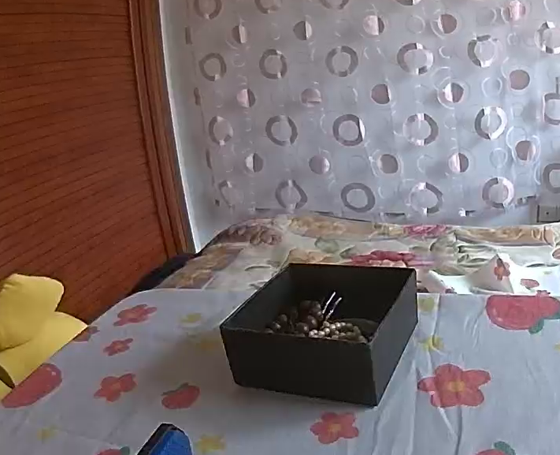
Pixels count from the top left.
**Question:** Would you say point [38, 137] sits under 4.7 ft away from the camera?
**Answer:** Yep

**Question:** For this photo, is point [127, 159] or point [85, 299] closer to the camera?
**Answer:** Point [85, 299]

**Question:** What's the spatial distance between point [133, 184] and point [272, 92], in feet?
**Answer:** 3.6 ft

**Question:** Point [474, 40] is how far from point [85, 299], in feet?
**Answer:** 5.8 ft

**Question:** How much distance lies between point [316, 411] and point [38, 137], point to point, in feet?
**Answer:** 3.2 ft

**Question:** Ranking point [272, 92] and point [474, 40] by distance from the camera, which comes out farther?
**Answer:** Point [272, 92]

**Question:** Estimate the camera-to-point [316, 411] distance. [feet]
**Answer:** 1.1 ft

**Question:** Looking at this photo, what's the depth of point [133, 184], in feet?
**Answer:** 4.5 ft

